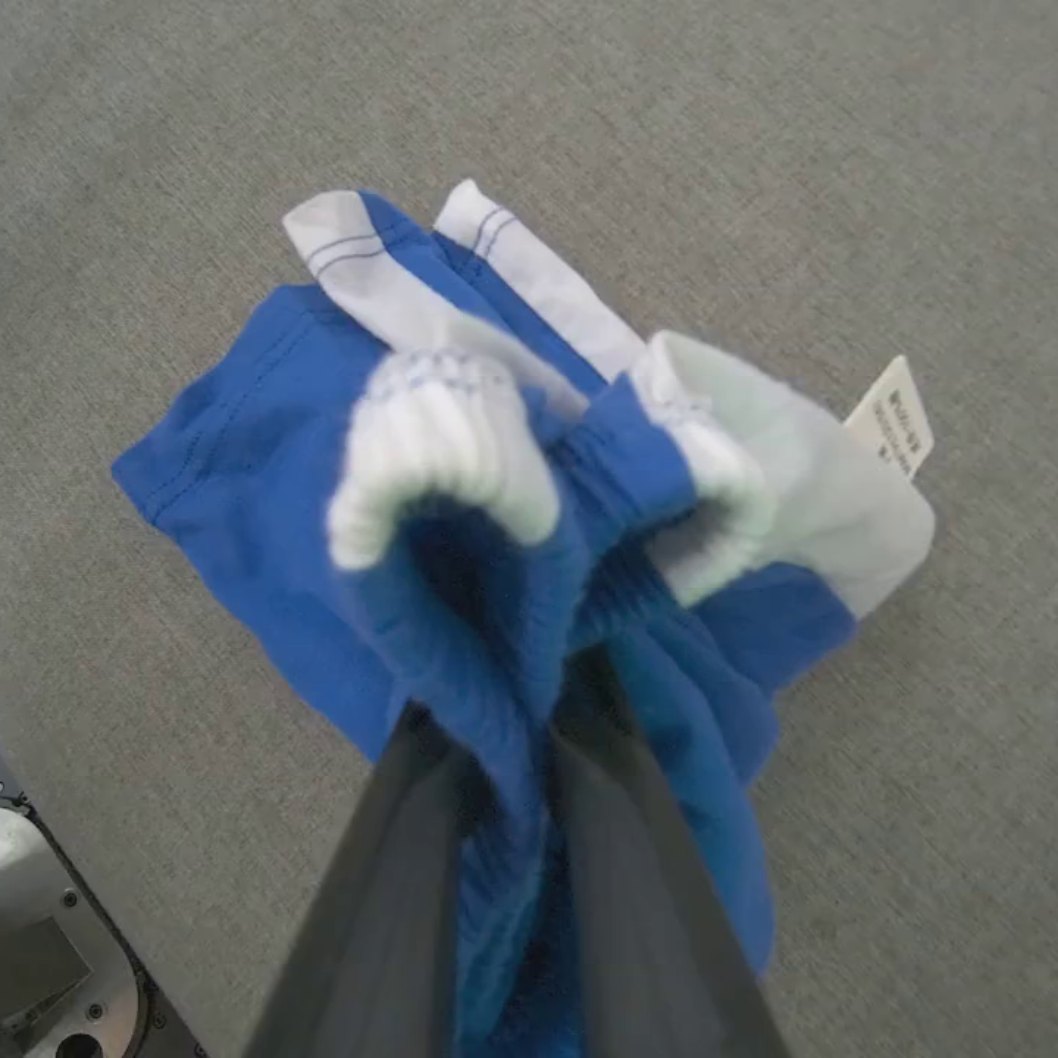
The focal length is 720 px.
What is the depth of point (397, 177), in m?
0.24
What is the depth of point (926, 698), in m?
0.20
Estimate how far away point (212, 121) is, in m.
0.25
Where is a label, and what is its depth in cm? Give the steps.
Position in the image: (891, 419)
Opposite edges: (870, 388), (932, 437)
Apparent span = sqrt((932 - 870)^2 + (437 - 388)^2) = 79 px
True span: about 2.4 cm
Distance = focal length * true span / apparent span = 720 * 2.4 / 79 = 21.9 cm
